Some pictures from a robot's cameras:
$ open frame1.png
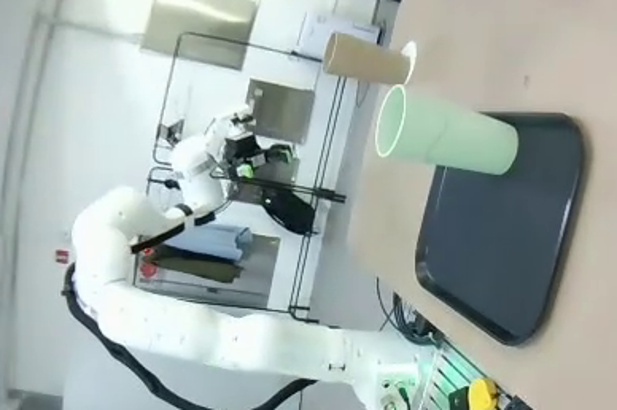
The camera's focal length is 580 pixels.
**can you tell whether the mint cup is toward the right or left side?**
Right

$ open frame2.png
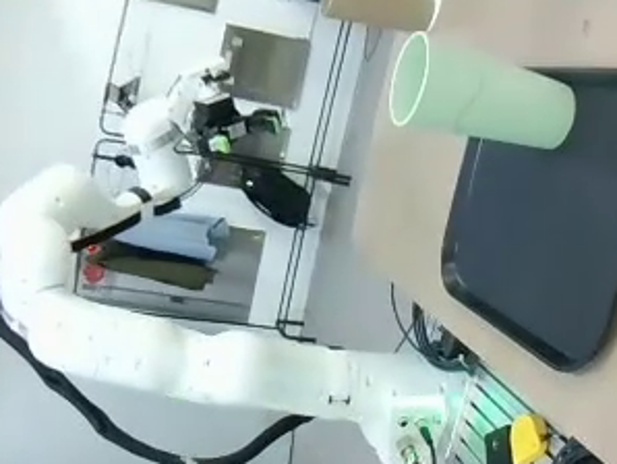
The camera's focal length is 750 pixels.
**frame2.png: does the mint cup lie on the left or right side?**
Right

